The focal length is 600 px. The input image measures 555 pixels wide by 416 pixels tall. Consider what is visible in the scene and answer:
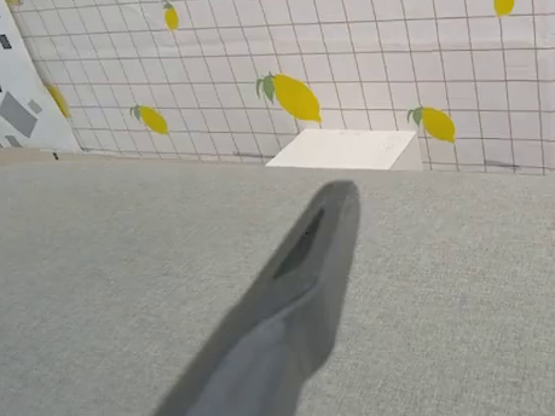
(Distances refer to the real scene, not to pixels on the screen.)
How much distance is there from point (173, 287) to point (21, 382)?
8.3 centimetres

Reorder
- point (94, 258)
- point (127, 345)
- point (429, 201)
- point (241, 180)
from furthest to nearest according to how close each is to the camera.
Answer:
point (241, 180) > point (94, 258) > point (429, 201) > point (127, 345)

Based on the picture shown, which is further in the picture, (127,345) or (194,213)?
(194,213)

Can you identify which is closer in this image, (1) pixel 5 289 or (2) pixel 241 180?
(1) pixel 5 289

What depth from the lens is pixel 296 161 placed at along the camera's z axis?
3.293 ft

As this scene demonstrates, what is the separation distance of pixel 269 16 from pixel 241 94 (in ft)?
0.573

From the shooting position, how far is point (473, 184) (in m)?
0.401

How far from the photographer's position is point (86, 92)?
132.5cm

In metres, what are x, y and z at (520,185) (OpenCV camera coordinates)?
(0.162, -0.013, 0.382)

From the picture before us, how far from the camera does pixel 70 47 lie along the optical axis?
127.3 centimetres

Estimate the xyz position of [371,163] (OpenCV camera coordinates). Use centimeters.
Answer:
(14.3, -6.6, 92.1)

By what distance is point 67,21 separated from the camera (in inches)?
48.63

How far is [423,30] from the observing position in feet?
2.841

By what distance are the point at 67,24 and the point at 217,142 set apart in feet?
1.162

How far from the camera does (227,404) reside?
0.075 metres

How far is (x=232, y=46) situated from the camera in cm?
107.1

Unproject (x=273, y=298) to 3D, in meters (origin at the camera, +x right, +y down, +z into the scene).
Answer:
(0.000, 0.013, 0.089)

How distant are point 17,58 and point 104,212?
1.004 metres

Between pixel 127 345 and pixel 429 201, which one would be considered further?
pixel 429 201

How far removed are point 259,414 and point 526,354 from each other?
0.687ft

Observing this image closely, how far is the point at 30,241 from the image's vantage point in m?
0.481

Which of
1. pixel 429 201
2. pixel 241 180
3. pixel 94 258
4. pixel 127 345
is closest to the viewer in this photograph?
pixel 127 345

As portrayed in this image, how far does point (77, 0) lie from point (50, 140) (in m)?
0.385
